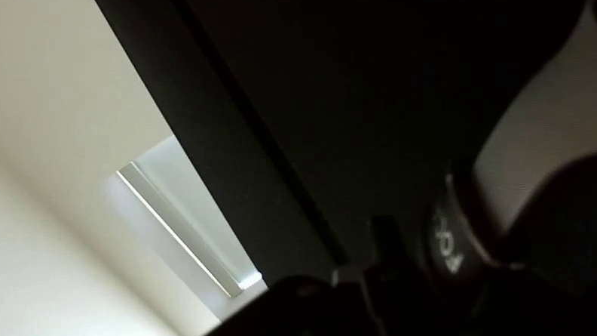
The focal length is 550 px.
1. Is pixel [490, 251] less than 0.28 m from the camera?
yes
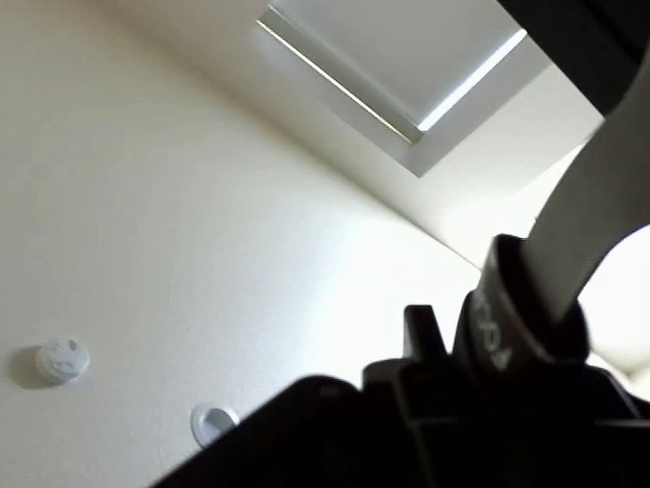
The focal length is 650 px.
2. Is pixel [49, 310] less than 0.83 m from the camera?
no
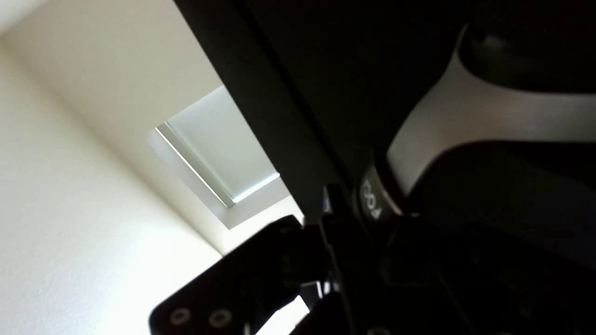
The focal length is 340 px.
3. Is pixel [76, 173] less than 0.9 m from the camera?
no
